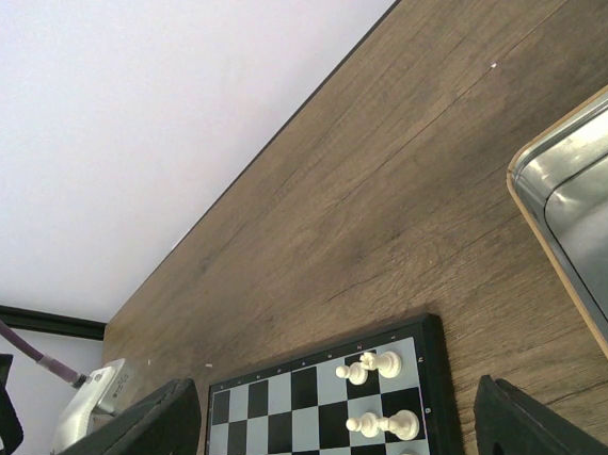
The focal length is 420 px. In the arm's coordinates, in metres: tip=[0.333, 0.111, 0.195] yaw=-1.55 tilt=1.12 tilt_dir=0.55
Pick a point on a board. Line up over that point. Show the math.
Board: pixel (285, 447)
Spot straight below the gripper: (593, 435)
Gap right in the picture ≈ -0.223 m
Gap up in the picture ≈ -0.003 m
Picture right, in the arm's axes = (cos(yaw), sin(yaw)) = (cos(-1.55), sin(-1.55)) = (0.021, -1.000)
Picture up, in the arm's axes = (-sin(yaw), cos(yaw)) = (1.000, 0.021)
Move = gap right * picture right + gap up * picture up = -0.223 * (0.021, -1.000) + (-0.003) * (1.000, 0.021) = (-0.008, 0.223) m
Target = tip + move = (0.333, 0.111) + (-0.008, 0.223) = (0.325, 0.334) m
Distance to move = sqrt((-0.008)^2 + 0.223^2) = 0.223 m
Lined up before moving (within 0.02 m)? 0.223 >= 0.02, so no
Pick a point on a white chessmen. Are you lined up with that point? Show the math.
White chessmen: pixel (387, 362)
Spot straight below the gripper: (593, 435)
Gap right in the picture ≈ -0.106 m
Gap up in the picture ≈ 0.047 m
Picture right, in the arm's axes = (cos(yaw), sin(yaw)) = (cos(-1.55), sin(-1.55)) = (0.021, -1.000)
Picture up, in the arm's axes = (-sin(yaw), cos(yaw)) = (1.000, 0.021)
Move = gap right * picture right + gap up * picture up = -0.106 * (0.021, -1.000) + 0.047 * (1.000, 0.021) = (0.045, 0.107) m
Target = tip + move = (0.333, 0.111) + (0.045, 0.107) = (0.378, 0.218) m
Distance to move = sqrt(0.045^2 + 0.107^2) = 0.116 m
Lined up (within 0.02 m)? 0.116 >= 0.02, so no
